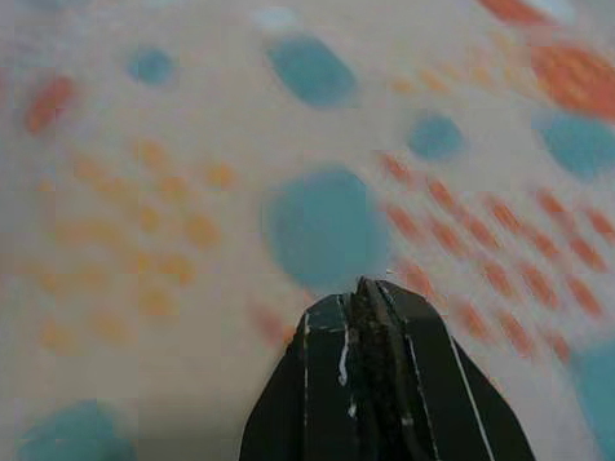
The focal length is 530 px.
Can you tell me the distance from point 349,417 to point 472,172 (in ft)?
0.256

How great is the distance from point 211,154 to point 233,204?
0.055ft

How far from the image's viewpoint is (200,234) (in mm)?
119

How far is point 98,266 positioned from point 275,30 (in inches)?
3.46

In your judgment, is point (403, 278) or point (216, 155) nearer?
point (403, 278)

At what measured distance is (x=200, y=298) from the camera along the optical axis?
112 mm

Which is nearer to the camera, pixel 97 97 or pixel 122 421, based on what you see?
pixel 122 421

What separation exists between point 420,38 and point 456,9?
0.022 metres

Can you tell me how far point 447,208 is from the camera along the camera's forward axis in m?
0.119

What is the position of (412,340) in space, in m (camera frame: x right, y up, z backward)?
(0.016, -0.017, -0.078)

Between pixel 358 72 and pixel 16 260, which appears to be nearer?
pixel 16 260

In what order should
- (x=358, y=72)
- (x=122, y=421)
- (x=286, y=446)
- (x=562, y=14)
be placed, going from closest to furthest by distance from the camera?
(x=286, y=446)
(x=122, y=421)
(x=358, y=72)
(x=562, y=14)

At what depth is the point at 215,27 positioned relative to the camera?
0.162 m

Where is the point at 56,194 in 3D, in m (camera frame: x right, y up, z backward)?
(-0.063, 0.009, -0.130)

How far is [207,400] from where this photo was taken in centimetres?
9.8

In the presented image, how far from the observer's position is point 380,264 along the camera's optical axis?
0.371 ft

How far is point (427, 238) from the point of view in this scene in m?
0.116

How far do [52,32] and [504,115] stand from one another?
150 mm

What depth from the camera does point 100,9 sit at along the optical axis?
181 mm

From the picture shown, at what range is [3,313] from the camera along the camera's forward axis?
4.54 inches

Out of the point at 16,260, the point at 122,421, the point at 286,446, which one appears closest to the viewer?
the point at 286,446

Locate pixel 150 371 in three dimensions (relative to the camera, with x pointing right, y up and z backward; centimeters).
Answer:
(-3.1, -2.8, -10.3)

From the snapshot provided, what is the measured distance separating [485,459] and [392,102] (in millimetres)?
98
